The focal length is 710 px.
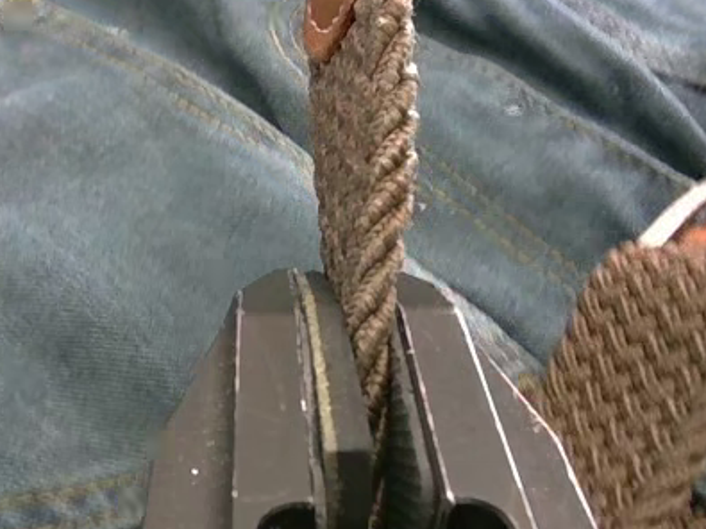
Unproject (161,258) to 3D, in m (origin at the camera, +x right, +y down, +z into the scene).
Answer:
(-0.046, -0.001, 0.166)

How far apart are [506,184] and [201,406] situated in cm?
14.2

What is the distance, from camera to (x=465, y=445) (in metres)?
0.061

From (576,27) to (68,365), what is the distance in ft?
0.549

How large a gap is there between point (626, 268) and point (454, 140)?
0.307 feet

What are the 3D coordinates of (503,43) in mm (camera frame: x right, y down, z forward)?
(44, -66, 220)

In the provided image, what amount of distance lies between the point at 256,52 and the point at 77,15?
6.8 centimetres

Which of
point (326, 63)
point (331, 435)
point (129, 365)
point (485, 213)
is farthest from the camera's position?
point (485, 213)

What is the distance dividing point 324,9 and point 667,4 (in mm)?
198

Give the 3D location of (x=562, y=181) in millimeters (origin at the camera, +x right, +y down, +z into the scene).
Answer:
(53, -21, 188)

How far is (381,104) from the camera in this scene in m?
0.073

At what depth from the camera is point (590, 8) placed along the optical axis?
0.242 meters

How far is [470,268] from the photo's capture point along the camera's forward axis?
0.569ft

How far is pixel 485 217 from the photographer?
0.607 ft

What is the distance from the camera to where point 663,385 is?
3.97 inches

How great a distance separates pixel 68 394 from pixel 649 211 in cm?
14.3

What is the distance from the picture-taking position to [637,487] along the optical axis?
0.316ft

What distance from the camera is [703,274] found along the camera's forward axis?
0.346ft

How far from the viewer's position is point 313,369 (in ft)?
0.224

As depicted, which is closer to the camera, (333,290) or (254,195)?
(333,290)

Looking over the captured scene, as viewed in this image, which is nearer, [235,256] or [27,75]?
[235,256]

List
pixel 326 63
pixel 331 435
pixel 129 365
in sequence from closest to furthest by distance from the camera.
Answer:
1. pixel 331 435
2. pixel 326 63
3. pixel 129 365
